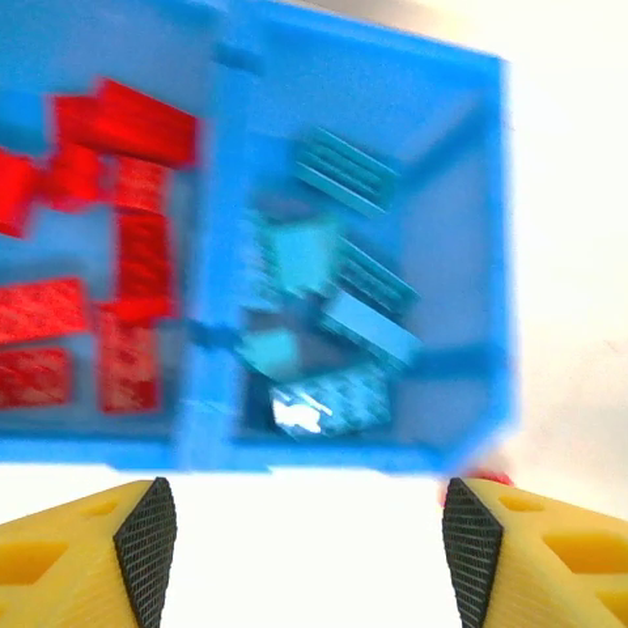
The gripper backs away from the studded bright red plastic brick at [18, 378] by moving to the right.
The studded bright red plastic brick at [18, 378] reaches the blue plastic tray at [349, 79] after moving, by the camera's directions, 7.1 inches right, 6.6 inches up and 0.3 inches forward.
